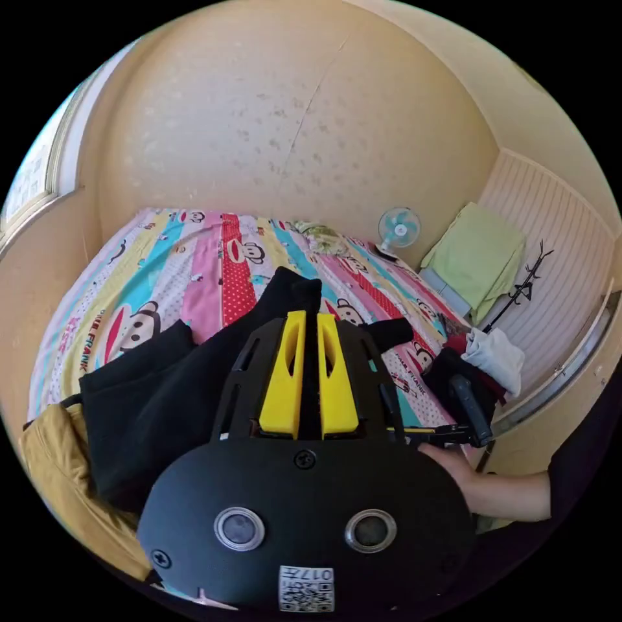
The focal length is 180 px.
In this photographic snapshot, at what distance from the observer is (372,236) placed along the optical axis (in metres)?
1.62

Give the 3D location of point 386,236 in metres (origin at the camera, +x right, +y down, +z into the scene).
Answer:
(0.626, -0.695, 1.432)

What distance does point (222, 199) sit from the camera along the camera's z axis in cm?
100.7

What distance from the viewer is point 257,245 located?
2.764 ft

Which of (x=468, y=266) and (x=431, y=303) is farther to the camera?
(x=468, y=266)

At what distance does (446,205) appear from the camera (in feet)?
5.13

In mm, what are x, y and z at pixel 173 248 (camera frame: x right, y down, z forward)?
(-599, -293, 616)

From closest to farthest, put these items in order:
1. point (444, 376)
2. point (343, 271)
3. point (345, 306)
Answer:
point (444, 376), point (345, 306), point (343, 271)

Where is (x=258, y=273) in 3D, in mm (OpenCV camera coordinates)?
(-216, -167, 678)

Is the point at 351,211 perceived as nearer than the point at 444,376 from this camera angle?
No

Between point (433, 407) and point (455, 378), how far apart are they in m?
0.12

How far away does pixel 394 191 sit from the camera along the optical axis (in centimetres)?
133.9

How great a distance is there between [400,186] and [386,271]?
0.92 meters

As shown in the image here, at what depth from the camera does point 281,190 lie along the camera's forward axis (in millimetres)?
1104

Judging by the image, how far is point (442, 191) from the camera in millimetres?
1426

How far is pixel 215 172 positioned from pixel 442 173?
210.9cm

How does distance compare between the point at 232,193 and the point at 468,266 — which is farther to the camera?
the point at 468,266

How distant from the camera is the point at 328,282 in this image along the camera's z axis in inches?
31.86

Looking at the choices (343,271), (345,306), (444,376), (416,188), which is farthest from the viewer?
(416,188)

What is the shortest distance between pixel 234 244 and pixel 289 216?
2.170ft

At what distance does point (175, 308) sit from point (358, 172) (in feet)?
4.98

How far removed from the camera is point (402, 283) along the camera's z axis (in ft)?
3.79

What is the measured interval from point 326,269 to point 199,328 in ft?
2.23
